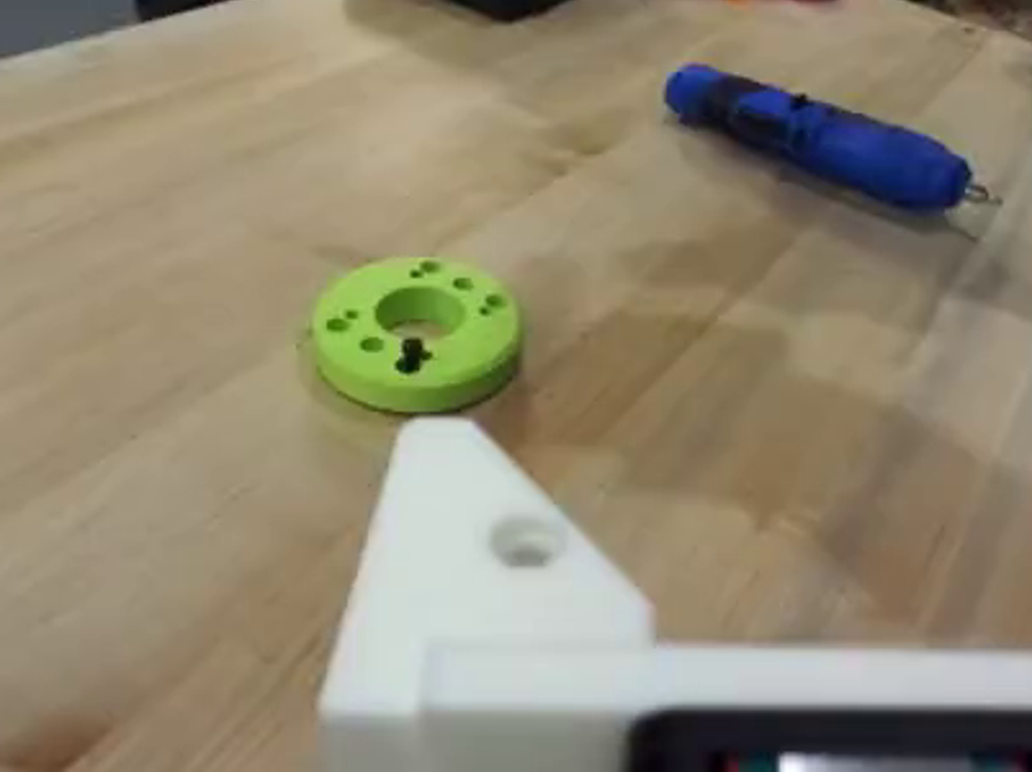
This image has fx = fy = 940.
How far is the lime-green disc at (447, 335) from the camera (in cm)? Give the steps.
Actual size ≈ 8.5 cm
Edge pixels: (312, 335), (521, 335)
Size in pixels = 521 − 312 = 209 px
Distance = focal length × actual size ÷ size in pixels = 940 × 8.5 ÷ 209 = 38.2 cm
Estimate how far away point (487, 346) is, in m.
0.39
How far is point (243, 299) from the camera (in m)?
0.42
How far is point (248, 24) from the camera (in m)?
0.65
